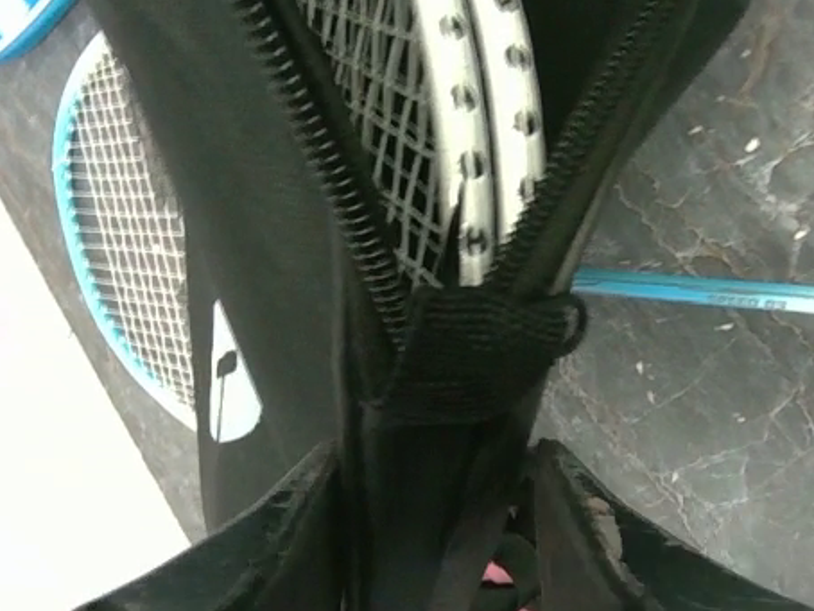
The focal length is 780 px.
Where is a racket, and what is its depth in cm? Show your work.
Position in the image: (115, 205)
Edge pixels: (75, 67), (178, 417)
Span in the image = √((178 − 75)² + (417 − 67)²) = 365 px
Actual span ≈ 18.2 cm
Distance = focal length × actual span ÷ span in the image = 780 × 18.2 ÷ 365 = 38.9 cm
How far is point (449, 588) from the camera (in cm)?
14.7
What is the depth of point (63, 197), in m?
0.40
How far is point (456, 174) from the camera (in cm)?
11.2
